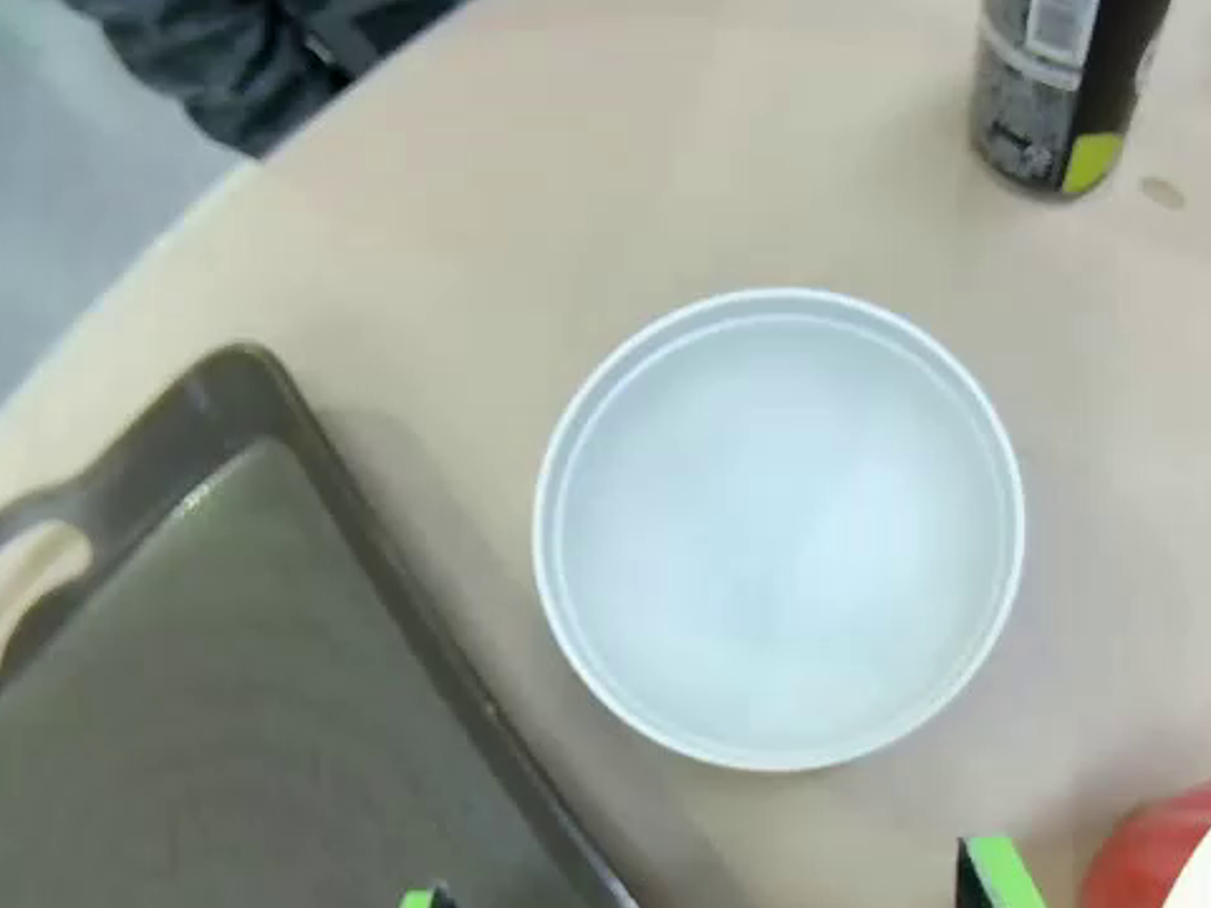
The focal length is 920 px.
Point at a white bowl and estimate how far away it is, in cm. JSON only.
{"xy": [775, 528], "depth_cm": 25.0}
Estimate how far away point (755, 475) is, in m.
0.253
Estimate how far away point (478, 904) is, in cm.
23.5
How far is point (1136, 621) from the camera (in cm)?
24.1
